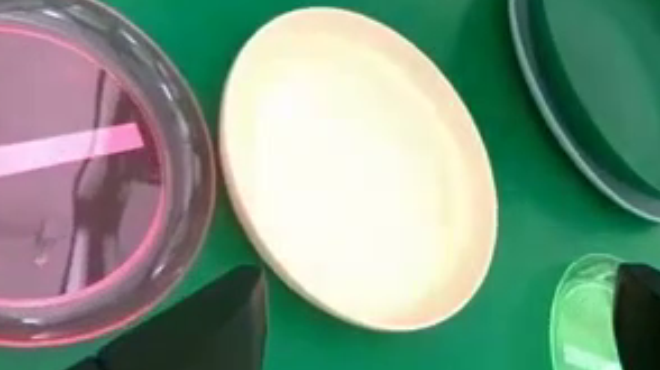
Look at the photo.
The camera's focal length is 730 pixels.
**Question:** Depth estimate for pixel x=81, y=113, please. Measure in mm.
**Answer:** Around 321 mm.

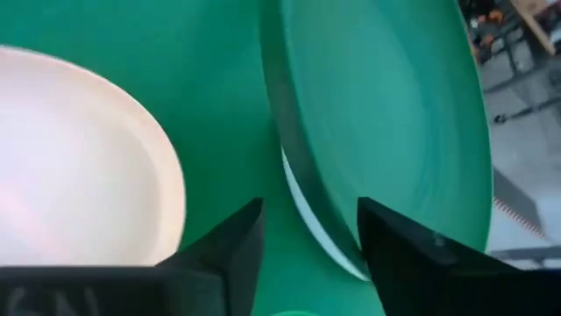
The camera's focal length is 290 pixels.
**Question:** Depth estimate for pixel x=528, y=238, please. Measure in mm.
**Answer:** Around 2530 mm.

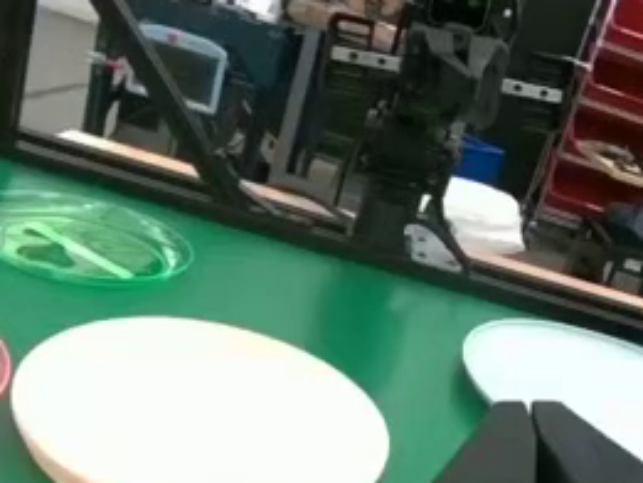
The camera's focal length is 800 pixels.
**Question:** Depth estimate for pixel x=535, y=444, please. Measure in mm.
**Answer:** Around 86 mm.

